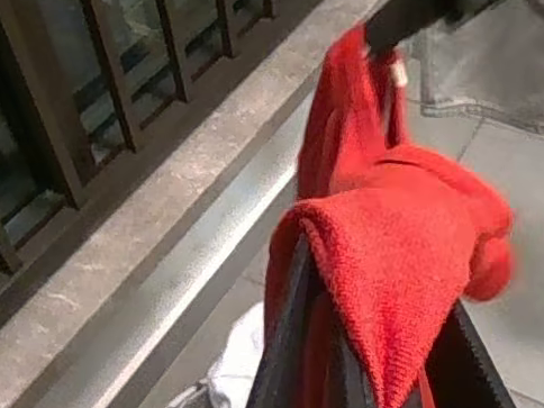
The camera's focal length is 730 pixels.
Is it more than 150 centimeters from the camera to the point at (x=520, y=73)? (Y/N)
N
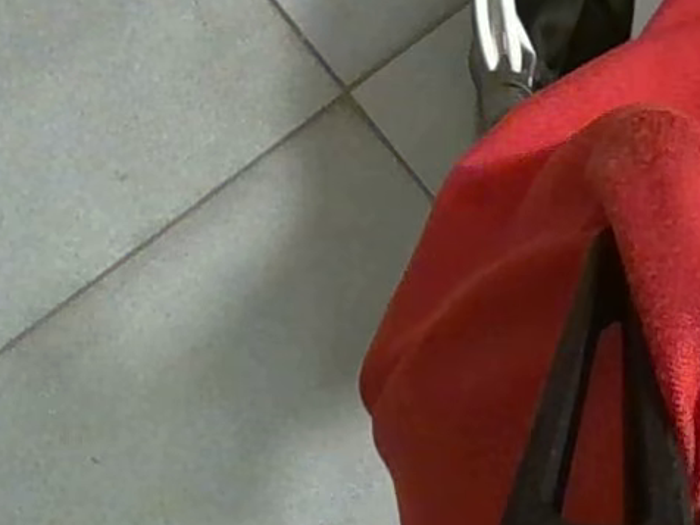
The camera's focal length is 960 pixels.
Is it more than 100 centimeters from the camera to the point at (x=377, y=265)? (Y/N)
N
